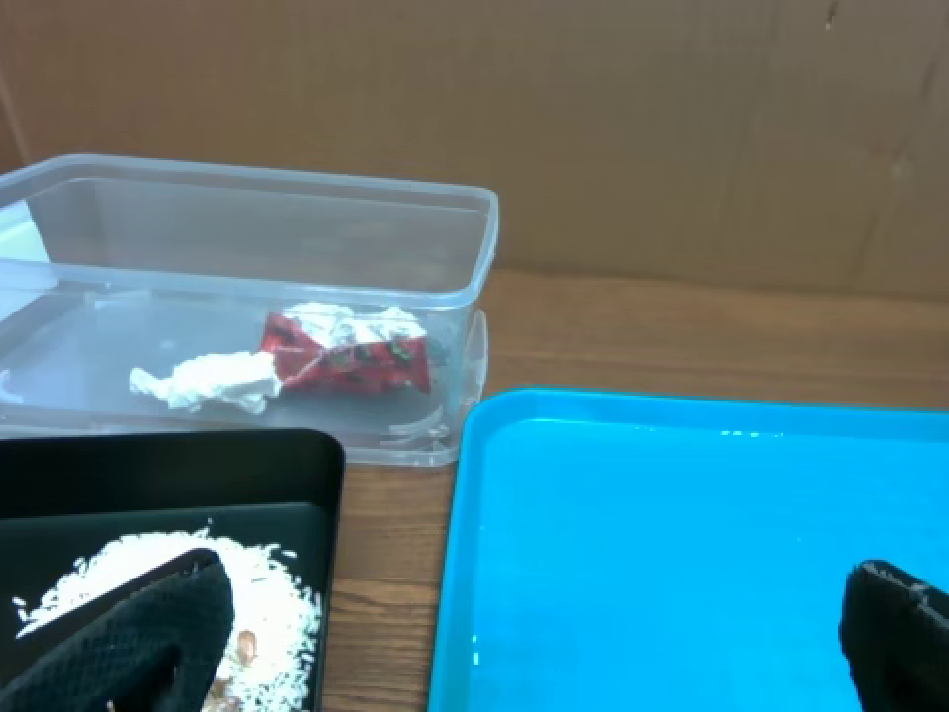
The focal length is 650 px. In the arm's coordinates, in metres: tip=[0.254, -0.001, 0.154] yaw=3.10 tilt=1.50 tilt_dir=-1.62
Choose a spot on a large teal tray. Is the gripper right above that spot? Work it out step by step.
Large teal tray: pixel (667, 523)
Going straight down, the gripper lands: below the image
Gap right in the image ≈ 0.085 m
Gap up in the image ≈ 0.186 m
Image right, in the arm's axes = (cos(yaw), sin(yaw)) = (cos(3.10), sin(3.10)) = (-0.999, 0.042)
Image up, in the arm's axes = (-sin(yaw), cos(yaw)) = (-0.042, -0.999)
Move = gap right · image right + gap up · image up = 0.085 · (-0.999, 0.042) + 0.186 · (-0.042, -0.999) = (-0.093, -0.182) m
New position = tip + move = (0.254, -0.001) + (-0.093, -0.182) = (0.161, -0.183) m
Distance to move = √((-0.093)² + (-0.182)²) = 0.204 m
Lined up (within 0.02 m)? 0.204 ≥ 0.02, so no
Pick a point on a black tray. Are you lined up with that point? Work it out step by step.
Black tray: pixel (16, 503)
Going straight down, the gripper lands: below the image
Gap right in the image ≈ -0.238 m
Gap up in the image ≈ 0.165 m
Image right, in the arm's axes = (cos(yaw), sin(yaw)) = (cos(3.10), sin(3.10)) = (-0.999, 0.042)
Image up, in the arm's axes = (-sin(yaw), cos(yaw)) = (-0.042, -0.999)
Move = gap right · image right + gap up · image up = -0.238 · (-0.999, 0.042) + 0.165 · (-0.042, -0.999) = (0.231, -0.175) m
New position = tip + move = (0.254, -0.001) + (0.231, -0.175) = (0.485, -0.176) m
Distance to move = √(0.231² + (-0.175)²) = 0.290 m
Lined up (within 0.02 m)? 0.290 ≥ 0.02, so no
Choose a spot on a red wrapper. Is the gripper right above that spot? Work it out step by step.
Red wrapper: pixel (382, 366)
Going straight down, the gripper lands: below the image
Gap right in the image ≈ -0.075 m
Gap up in the image ≈ 0.237 m
Image right, in the arm's axes = (cos(yaw), sin(yaw)) = (cos(3.10), sin(3.10)) = (-0.999, 0.042)
Image up, in the arm's axes = (-sin(yaw), cos(yaw)) = (-0.042, -0.999)
Move = gap right · image right + gap up · image up = -0.075 · (-0.999, 0.042) + 0.237 · (-0.042, -0.999) = (0.065, -0.240) m
New position = tip + move = (0.254, -0.001) + (0.065, -0.240) = (0.319, -0.241) m
Distance to move = √(0.065² + (-0.240)²) = 0.249 m
Lined up (within 0.02 m)? 0.249 ≥ 0.02, so no
